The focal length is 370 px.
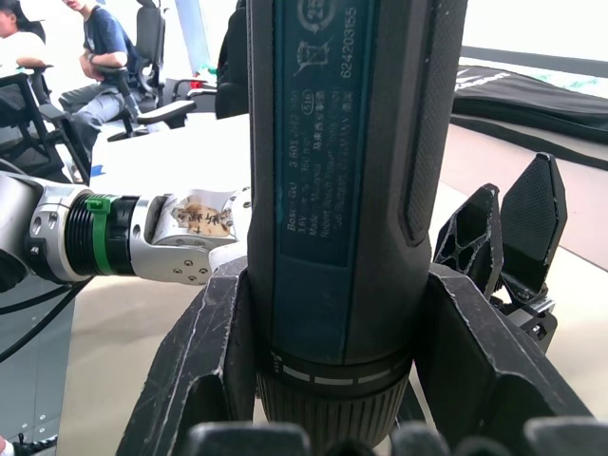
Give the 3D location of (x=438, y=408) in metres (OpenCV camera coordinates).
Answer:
(0.026, 0.037, 0.074)

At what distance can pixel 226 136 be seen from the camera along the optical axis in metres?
0.646

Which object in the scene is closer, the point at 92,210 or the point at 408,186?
the point at 408,186

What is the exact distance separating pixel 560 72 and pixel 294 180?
970 mm

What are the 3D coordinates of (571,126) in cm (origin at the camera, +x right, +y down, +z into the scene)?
(35.7, -12.5, 50.4)

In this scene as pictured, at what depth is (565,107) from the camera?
526mm

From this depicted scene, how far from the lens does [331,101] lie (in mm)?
59

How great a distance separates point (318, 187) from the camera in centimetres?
6.2

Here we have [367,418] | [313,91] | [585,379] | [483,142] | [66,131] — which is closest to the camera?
[313,91]

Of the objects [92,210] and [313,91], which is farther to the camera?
[92,210]

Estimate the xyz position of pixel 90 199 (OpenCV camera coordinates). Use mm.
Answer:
(-139, -14, 239)

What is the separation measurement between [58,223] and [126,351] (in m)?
0.099

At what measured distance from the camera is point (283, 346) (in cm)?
7.5

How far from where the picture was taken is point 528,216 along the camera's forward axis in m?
0.161

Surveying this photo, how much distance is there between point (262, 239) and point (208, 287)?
0.62 inches

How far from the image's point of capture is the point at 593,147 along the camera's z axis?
0.475m

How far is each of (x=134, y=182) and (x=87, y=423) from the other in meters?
0.345

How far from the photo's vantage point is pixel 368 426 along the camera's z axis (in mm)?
82

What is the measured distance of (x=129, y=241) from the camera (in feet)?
0.758

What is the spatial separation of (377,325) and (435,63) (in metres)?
0.046

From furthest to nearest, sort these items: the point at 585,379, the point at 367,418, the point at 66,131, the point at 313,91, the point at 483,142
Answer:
the point at 66,131 → the point at 483,142 → the point at 585,379 → the point at 367,418 → the point at 313,91

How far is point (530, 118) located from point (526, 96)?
72 mm

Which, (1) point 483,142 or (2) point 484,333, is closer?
(2) point 484,333
